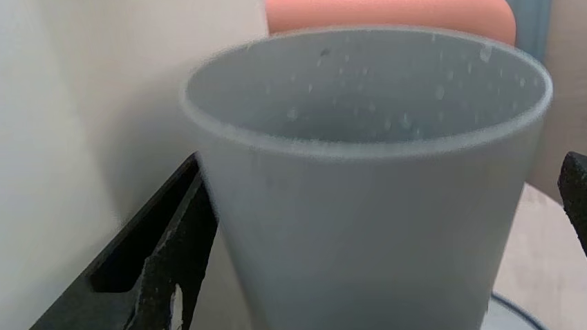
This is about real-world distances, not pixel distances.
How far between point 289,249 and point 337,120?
0.204 feet

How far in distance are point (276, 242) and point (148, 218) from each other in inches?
1.18

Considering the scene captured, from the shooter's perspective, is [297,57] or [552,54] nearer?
[297,57]

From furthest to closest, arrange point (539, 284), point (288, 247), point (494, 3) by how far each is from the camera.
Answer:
point (494, 3), point (539, 284), point (288, 247)

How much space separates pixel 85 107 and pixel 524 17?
96.7cm

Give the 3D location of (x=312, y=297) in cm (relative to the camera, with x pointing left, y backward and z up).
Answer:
(-0.4, -9.5, -2.8)

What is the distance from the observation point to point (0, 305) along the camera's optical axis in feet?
0.335

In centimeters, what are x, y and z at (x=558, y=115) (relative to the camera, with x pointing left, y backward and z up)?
(-59.3, -94.3, 11.1)

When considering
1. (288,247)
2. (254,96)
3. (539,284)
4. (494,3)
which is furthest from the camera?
(494,3)

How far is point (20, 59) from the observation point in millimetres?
93

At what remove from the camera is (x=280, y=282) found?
0.099 meters

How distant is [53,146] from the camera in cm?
10.2

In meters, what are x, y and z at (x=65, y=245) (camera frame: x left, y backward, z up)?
(0.051, -0.109, -0.018)

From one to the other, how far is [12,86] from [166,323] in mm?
53

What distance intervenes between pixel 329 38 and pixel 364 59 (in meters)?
0.012

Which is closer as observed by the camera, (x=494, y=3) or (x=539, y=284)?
(x=539, y=284)

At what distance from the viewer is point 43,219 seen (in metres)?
0.104

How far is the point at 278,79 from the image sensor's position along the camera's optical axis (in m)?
0.132

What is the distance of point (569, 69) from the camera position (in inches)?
35.00

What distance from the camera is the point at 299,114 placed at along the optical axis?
0.454ft

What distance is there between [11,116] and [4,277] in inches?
1.32

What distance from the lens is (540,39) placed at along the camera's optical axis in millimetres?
881
